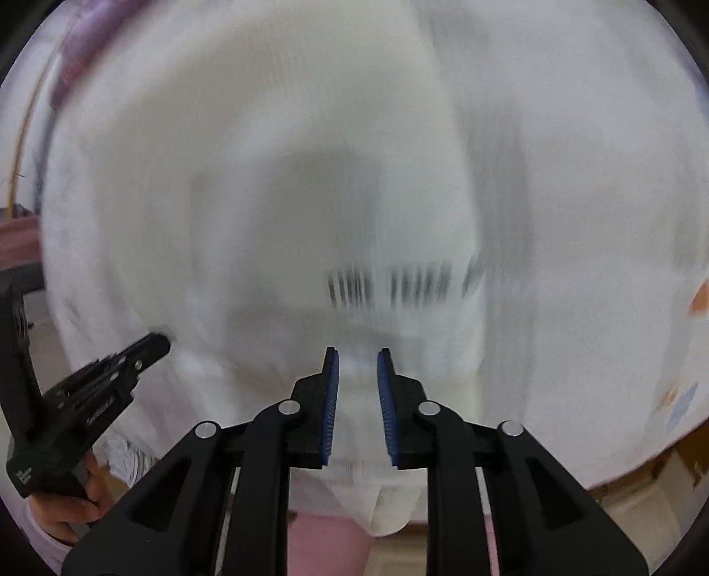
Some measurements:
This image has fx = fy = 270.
Operator: Is the point at 375,98 nearer the camera than the point at 393,484, or is it the reverse?
Robot: the point at 375,98
Operator: Less than 10 cm from the camera: is that where the point at 431,62 is? (yes/no)
Robot: no
Operator: how about the point at 499,125, is it farther than 20 cm from the camera
(yes/no)
Robot: no
Operator: Check if the point at 247,263 is closer to camera than the point at 375,72. (yes/no)
Robot: no
